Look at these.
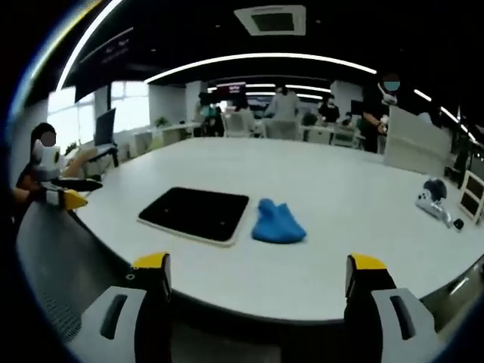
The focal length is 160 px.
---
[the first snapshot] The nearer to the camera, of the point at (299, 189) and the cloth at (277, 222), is the cloth at (277, 222).
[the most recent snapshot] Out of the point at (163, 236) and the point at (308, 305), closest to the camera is the point at (308, 305).
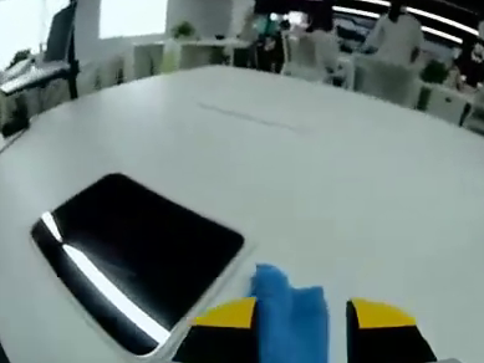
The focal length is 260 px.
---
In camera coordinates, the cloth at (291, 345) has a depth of 15.0 cm.
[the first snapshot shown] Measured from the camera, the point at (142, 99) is 408.7 cm away.
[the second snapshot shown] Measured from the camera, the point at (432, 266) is 21.8 cm away.
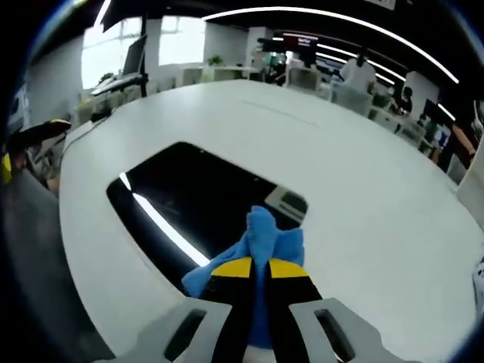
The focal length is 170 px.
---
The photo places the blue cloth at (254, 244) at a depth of 11.1 cm.
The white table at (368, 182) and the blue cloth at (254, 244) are 25.0 cm apart.
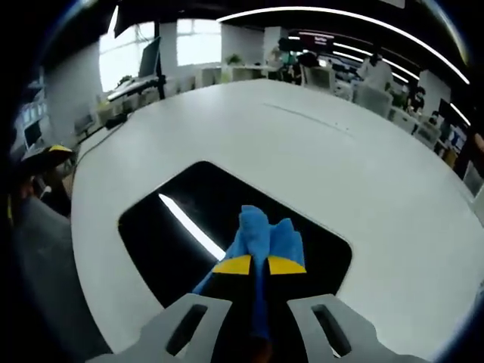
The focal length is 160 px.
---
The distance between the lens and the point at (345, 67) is 388.6 cm.
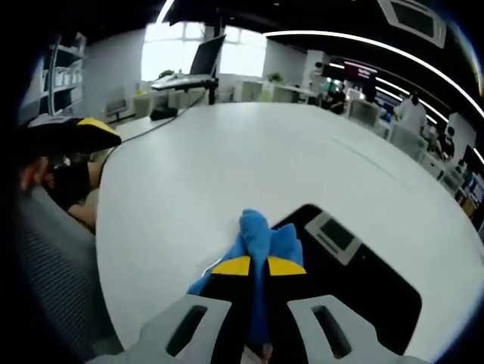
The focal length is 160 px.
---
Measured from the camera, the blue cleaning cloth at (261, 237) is 11.8 cm away.
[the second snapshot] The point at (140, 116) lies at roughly 56.3 cm from the camera.
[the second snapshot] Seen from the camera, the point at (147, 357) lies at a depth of 14.6 cm.
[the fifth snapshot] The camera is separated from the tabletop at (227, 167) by 24.2 cm.
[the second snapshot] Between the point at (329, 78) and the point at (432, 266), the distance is 199.5 cm.
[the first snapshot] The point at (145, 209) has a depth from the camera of 31.5 cm.
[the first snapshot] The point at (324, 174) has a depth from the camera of 53.0 cm.
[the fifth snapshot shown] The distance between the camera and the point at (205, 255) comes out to 13.0 cm.
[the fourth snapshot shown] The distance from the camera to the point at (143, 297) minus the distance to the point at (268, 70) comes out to -303.7 cm.
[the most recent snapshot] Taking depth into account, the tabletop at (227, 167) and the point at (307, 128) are 34.4 cm apart.
